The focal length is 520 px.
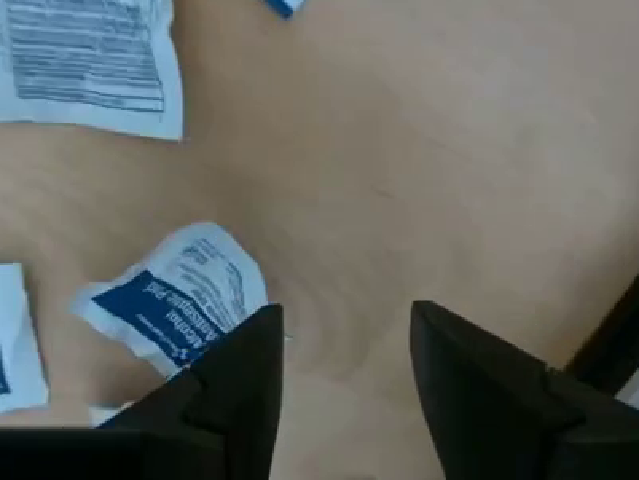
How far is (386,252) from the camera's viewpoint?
14.9 centimetres

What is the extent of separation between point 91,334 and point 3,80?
70 mm

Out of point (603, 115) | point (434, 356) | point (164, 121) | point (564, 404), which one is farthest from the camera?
point (603, 115)

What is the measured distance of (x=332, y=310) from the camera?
0.503ft

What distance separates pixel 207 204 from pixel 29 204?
4.5 cm

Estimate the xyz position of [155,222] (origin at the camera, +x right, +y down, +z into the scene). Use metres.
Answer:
(-0.043, -0.005, 0.134)

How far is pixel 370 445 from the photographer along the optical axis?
177 millimetres

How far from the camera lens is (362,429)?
0.569ft

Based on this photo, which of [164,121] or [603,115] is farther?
[603,115]

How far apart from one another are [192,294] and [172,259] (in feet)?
0.04

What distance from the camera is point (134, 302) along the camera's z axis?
0.14 m

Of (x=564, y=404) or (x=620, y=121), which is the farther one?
(x=620, y=121)

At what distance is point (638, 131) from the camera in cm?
14.7

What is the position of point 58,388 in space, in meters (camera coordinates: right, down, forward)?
(-0.077, 0.044, 0.148)

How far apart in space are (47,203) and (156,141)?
32 millimetres

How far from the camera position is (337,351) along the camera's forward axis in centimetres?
15.9

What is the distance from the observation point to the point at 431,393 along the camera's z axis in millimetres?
94

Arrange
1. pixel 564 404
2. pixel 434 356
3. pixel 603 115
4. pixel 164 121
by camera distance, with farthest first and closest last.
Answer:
pixel 603 115 → pixel 164 121 → pixel 434 356 → pixel 564 404

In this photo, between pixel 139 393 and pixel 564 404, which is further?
pixel 139 393

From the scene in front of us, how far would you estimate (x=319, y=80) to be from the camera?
0.415 feet

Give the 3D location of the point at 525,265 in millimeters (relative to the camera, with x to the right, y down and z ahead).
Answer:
(61, 8, 158)

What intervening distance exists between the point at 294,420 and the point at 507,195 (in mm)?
96
